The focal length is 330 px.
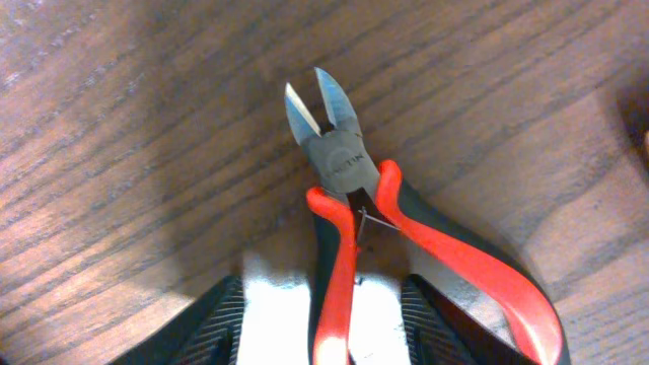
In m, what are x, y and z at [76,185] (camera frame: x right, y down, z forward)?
(-0.068, 0.001, 0.090)

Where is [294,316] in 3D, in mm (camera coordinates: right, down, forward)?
(-8, 41, 100)

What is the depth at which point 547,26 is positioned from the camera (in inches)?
3.13

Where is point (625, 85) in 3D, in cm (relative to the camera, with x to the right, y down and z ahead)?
(7.7, -2.4, 8.3)

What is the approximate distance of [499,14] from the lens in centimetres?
7.9

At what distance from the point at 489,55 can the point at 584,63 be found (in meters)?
0.02

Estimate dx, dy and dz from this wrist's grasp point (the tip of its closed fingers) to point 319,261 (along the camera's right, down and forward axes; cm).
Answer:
(0.0, -1.3, -0.3)

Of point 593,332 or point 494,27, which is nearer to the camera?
point 494,27

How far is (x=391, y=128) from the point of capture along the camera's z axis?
86 mm

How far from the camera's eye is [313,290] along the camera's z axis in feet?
0.31

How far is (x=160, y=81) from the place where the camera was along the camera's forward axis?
0.08 m

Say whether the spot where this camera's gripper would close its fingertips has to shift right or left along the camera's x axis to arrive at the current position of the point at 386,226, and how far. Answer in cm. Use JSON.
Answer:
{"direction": "right", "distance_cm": 1.9}

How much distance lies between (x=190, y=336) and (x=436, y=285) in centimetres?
6.8

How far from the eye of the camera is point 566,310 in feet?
0.33

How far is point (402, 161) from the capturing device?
0.09 metres

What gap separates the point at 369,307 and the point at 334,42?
0.08 metres

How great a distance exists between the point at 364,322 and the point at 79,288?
0.285 ft

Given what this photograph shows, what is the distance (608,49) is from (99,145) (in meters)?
0.13

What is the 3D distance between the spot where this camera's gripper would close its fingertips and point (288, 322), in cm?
1.5

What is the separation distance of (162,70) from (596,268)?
133 millimetres

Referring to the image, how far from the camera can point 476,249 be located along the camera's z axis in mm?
87

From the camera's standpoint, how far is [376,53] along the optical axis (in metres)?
0.08
